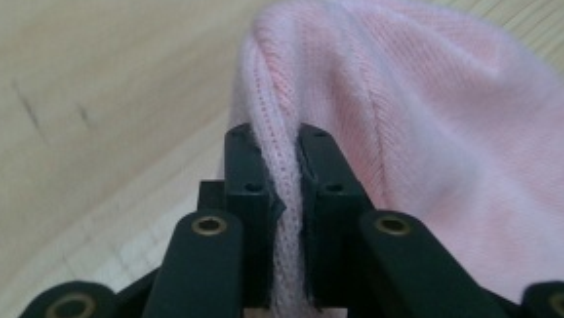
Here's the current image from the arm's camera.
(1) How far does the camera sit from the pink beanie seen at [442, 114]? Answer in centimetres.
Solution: About 18.0 centimetres from the camera.
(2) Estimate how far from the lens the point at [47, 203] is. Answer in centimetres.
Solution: Approximately 17.7 centimetres.
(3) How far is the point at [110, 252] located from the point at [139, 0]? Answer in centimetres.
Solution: It's about 13.3 centimetres.
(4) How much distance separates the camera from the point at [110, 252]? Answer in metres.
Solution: I'd estimate 0.173 metres.
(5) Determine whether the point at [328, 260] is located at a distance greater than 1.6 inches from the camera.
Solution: yes
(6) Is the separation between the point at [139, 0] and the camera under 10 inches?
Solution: yes
